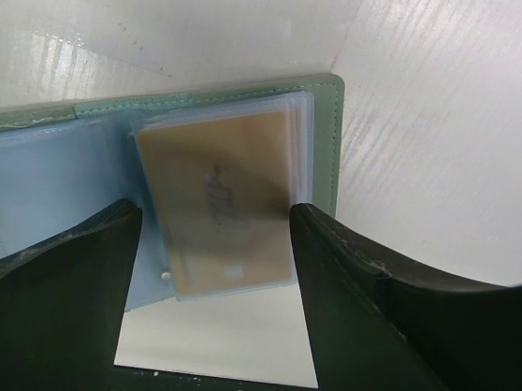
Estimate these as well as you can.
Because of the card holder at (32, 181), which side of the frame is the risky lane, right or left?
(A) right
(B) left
B
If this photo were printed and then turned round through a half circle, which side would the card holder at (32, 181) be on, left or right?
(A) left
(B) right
B
